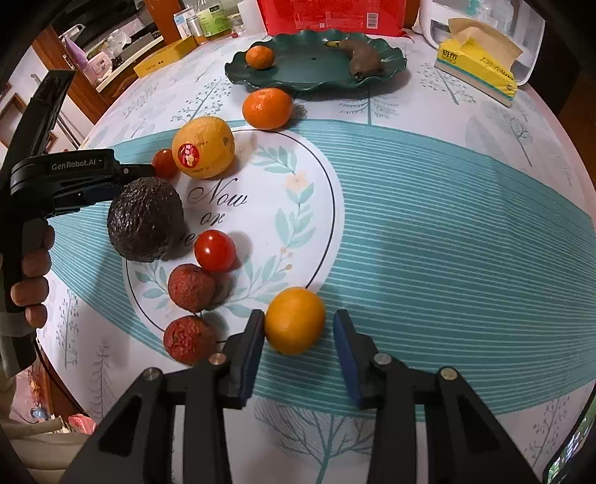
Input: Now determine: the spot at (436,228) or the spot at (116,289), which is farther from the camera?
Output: The spot at (116,289)
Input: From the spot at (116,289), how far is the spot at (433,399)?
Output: 24.4 cm
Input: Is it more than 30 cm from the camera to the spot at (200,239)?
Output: No
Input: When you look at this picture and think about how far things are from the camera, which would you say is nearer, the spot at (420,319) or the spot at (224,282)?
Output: The spot at (420,319)
